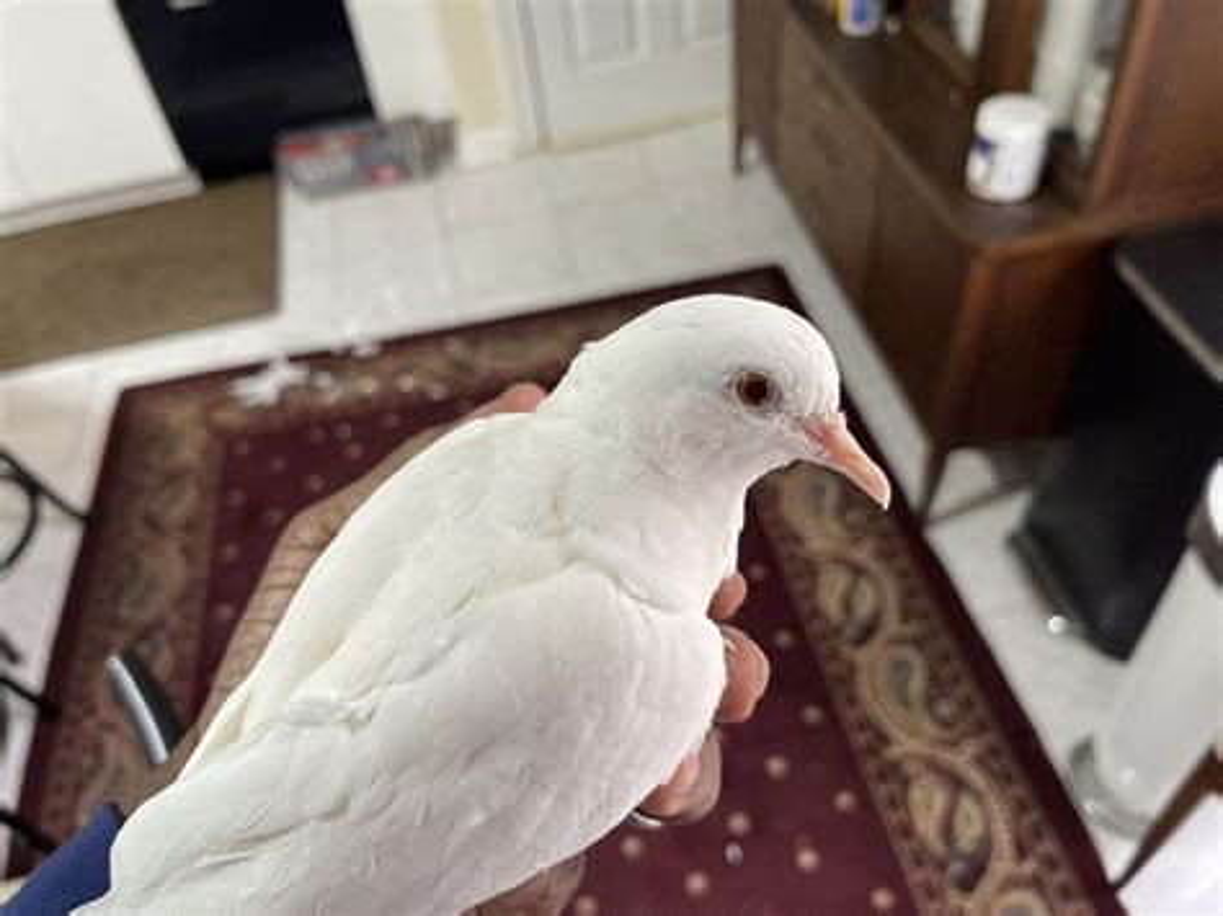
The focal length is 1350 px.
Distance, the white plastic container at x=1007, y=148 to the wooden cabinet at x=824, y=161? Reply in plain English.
~0.57 m
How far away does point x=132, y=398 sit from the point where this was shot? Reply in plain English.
2.42 m or so.
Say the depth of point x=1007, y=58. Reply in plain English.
About 1.67 m from the camera.
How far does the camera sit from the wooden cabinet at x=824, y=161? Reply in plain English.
Around 2.10 m.
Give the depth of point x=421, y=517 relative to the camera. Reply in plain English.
It's roughly 1.12 m from the lens.
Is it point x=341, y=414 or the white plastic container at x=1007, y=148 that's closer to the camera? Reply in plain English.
It looks like the white plastic container at x=1007, y=148 is nearer.
